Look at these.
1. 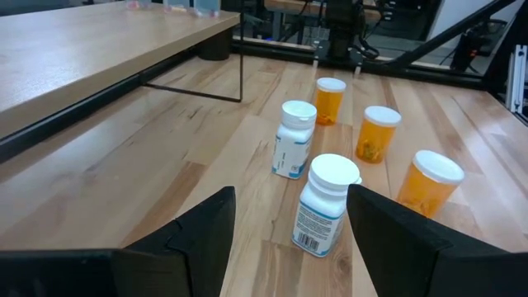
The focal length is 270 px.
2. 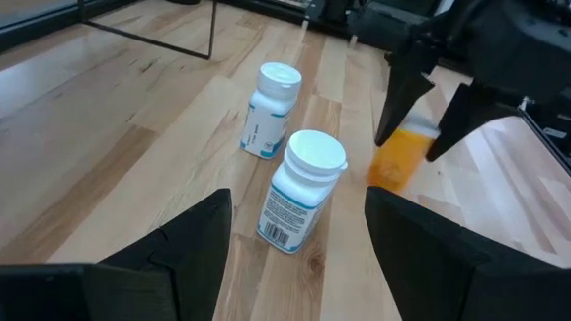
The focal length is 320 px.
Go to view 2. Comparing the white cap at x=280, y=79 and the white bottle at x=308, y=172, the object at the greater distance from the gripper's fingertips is the white cap.
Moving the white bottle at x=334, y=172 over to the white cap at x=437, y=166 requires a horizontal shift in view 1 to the right.
